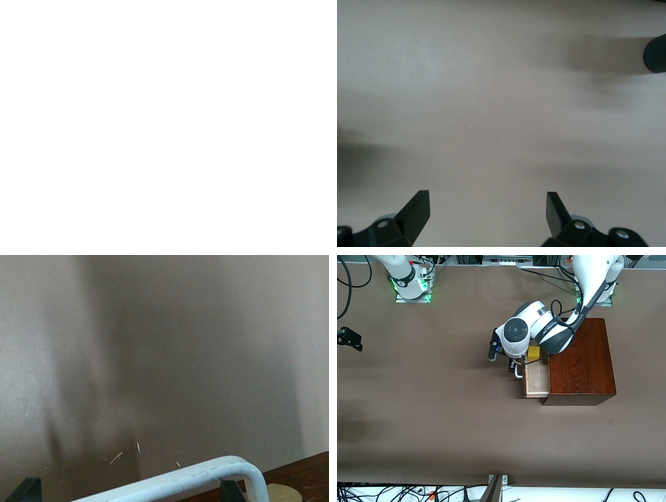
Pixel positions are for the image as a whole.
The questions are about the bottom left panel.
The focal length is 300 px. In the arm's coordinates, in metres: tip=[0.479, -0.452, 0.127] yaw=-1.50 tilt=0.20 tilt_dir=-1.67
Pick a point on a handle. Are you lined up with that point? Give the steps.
Handle: pixel (156, 488)
Where the gripper would land: (132, 487)
Gap right in the picture ≈ 0.011 m
Gap up in the picture ≈ 0.005 m
Picture right, in the arm's axes = (cos(yaw), sin(yaw)) = (cos(-1.50), sin(-1.50)) = (0.071, -0.997)
Picture up, in the arm's axes = (-sin(yaw), cos(yaw)) = (0.997, 0.071)
Move = gap right × picture right + gap up × picture up = 0.011 × (0.071, -0.997) + 0.005 × (0.997, 0.071) = (0.006, -0.011) m
Target = tip + move = (0.479, -0.452) + (0.006, -0.011) = (0.485, -0.463) m
Distance to move = √(0.006² + (-0.011)²) = 0.013 m
Lined up (within 0.02 m)? 0.013 < 0.02, so yes
